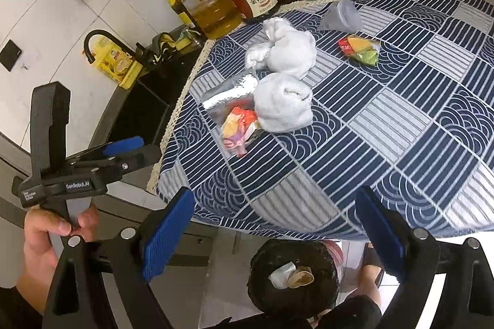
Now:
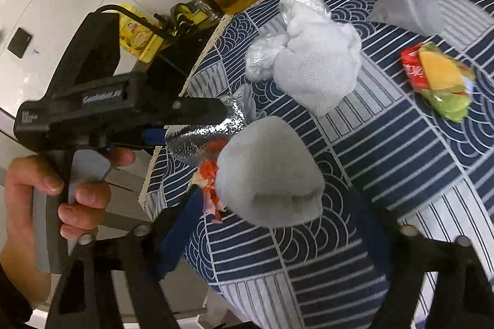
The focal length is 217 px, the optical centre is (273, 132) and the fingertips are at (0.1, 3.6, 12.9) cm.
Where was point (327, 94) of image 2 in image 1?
[302, 66]
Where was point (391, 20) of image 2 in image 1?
[331, 28]
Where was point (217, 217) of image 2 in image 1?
[242, 155]
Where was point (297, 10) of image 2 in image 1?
[279, 25]
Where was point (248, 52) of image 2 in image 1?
[248, 52]
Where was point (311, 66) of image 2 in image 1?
[292, 52]
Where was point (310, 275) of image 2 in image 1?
[317, 160]
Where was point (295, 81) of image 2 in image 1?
[283, 61]
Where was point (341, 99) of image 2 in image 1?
[308, 70]
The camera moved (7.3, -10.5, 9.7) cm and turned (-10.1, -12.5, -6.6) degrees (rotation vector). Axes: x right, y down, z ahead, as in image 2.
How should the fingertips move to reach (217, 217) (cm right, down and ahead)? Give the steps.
Match in image 1: (242, 155)
Lens distortion: too large to triangulate
Estimated depth ≈ 18.4 cm
Right of the camera ≈ -5.2 cm
Down from the camera ≈ 7.9 cm
From the fingertips = (right, down, depth) − fingertips = (-5.2, 7.9, 18.4) − (0.1, 3.6, 12.9) = (-5.3, 4.3, 5.5) cm
Is that point where the fingertips would close? no
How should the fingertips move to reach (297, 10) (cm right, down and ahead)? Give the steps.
Match in image 1: (279, 25)
Lens distortion: large, but it has little effect on this depth
Corrected for the turn = (279, 25) rotated by (10.1, 12.5, 6.6) degrees = (348, -29)
Parallax in x = 348 − 297 = 51 px
Pixels from centre = 348 − 273 = 75 px
Depth = (focal length × move right − pixels from centre × move ahead) / parallax = (217 × 7.3 − 75 × 9.7) / 51 = (1584.1 − 727.5) / 51 = 856.6 / 51 = 16.8 cm
Right of the camera ≈ 2.2 cm
Down from the camera ≈ -10.7 cm
From the fingertips = (right, down, depth) − fingertips = (2.2, -10.7, 16.8) − (0.1, 3.6, 12.9) = (2.1, -14.3, 3.9) cm
Is that point where the fingertips would close? no
